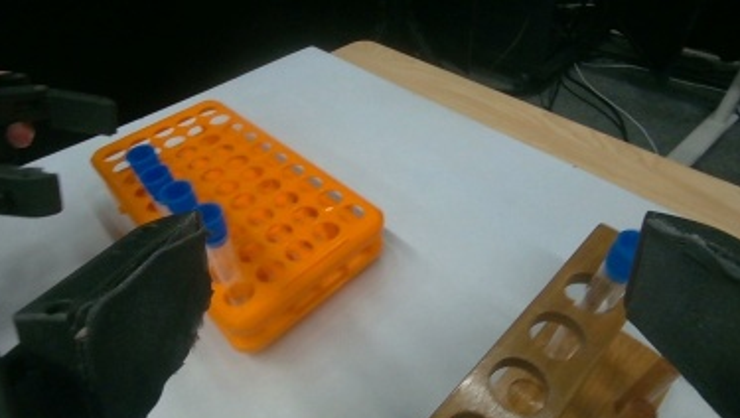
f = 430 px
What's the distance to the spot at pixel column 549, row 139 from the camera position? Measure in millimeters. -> 453 millimeters
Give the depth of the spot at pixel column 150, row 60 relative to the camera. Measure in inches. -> 38.0 inches
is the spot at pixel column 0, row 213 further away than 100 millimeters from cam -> yes
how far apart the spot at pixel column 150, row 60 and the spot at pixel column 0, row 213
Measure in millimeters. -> 896 millimeters
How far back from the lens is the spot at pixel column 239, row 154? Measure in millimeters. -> 351 millimeters
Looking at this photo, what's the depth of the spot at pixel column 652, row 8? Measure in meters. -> 1.496 meters
